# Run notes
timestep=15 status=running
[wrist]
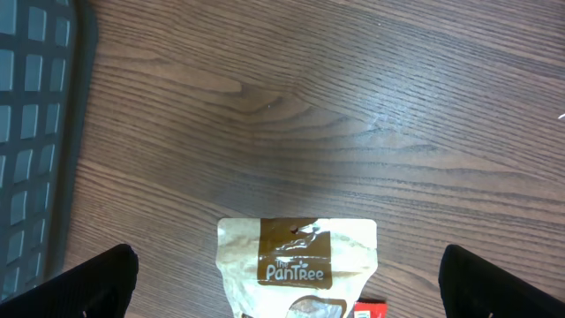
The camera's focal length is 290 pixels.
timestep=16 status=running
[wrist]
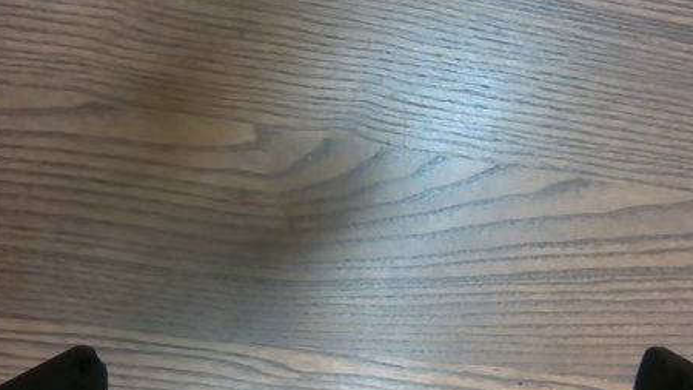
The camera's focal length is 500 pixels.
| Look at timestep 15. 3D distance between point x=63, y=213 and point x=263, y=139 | 23 centimeters. |
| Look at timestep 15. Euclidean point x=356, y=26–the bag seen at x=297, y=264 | 22 centimeters. |
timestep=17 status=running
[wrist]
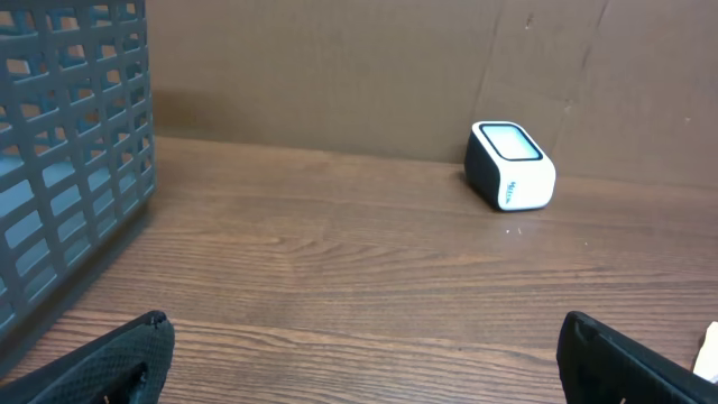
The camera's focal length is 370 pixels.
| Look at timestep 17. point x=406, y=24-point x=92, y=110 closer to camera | Point x=92, y=110. |
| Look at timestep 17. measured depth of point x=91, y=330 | 28 centimeters. |
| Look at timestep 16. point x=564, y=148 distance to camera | 27 centimeters. |
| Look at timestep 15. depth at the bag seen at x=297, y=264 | 27 centimeters. |
